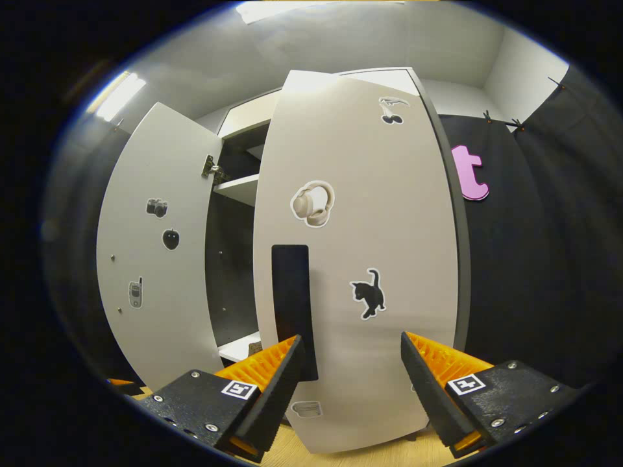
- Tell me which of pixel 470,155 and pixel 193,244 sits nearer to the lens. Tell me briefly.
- Should be pixel 193,244.
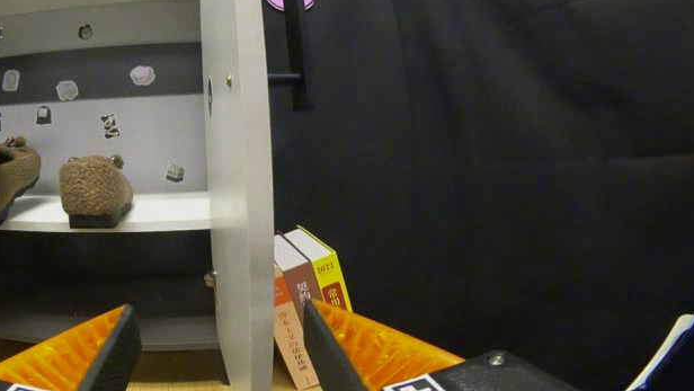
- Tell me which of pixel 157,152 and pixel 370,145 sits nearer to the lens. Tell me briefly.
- Should be pixel 157,152.
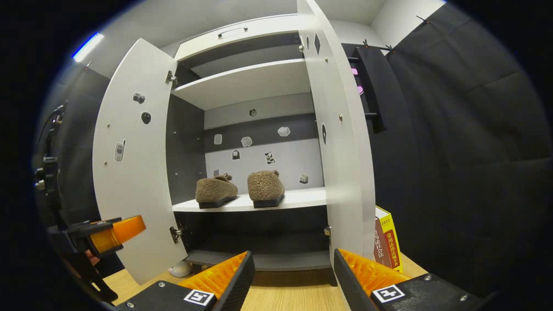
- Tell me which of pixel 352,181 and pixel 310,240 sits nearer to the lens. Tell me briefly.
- Should be pixel 352,181.
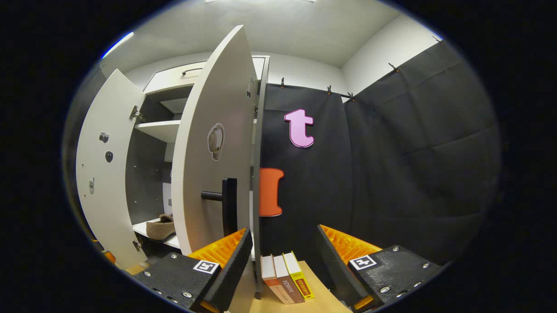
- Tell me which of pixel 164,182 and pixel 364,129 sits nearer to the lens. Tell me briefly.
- Should be pixel 164,182.
